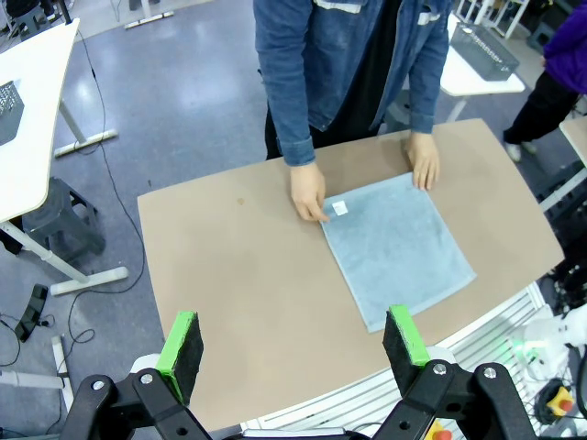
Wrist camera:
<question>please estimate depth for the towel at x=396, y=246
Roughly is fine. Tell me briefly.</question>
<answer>Depth: 812 mm.</answer>
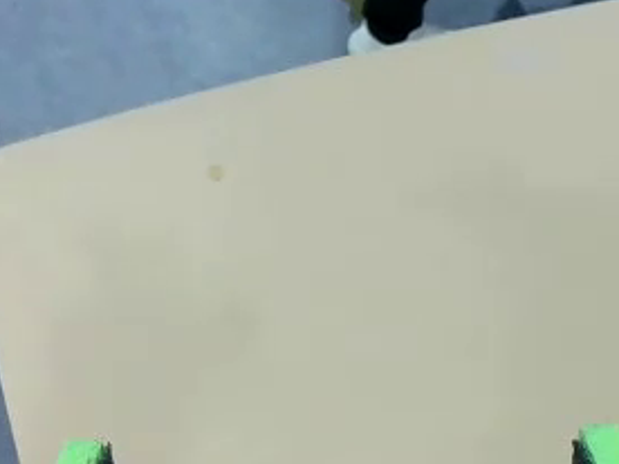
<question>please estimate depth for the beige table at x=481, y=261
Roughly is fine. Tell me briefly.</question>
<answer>Depth: 803 mm.</answer>
